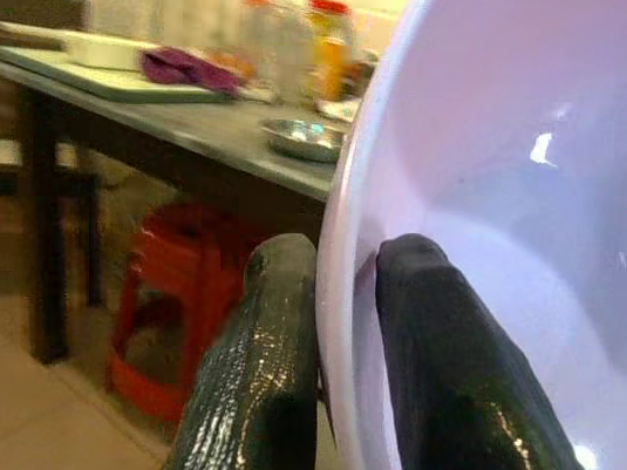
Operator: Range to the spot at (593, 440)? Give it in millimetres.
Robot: Around 120 millimetres.
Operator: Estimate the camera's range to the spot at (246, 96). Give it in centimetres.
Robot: 104.6 centimetres from the camera.
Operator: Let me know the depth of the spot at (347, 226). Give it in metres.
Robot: I'd estimate 0.070 metres.
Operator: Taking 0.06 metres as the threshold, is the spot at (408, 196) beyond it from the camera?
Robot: yes
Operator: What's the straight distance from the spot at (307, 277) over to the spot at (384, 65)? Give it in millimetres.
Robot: I'd say 33 millimetres.
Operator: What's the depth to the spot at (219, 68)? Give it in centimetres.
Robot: Close to 96.7 centimetres.
